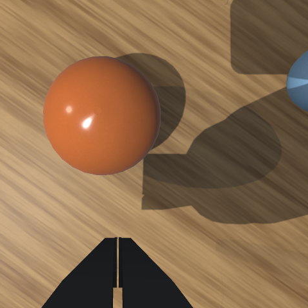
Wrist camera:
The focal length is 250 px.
Looking at this photo, what's the depth of the ball at x=102, y=115 in millimetres? Answer in JSON. Answer: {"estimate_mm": 111}
please estimate depth for pixel x=253, y=151
Answer in millimetres. Answer in JSON. Answer: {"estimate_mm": 192}
Work out how far pixel x=116, y=196 is from the camera's viewpoint. Answer in millimetres. Answer in JSON. Answer: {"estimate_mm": 181}
the camera and pixel x=233, y=60 more than 300 mm apart? Answer in JSON. Answer: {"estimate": false}
how far away is pixel x=131, y=33 from the camera in this shot
Answer in millimetres. Answer in JSON. Answer: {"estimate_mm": 176}
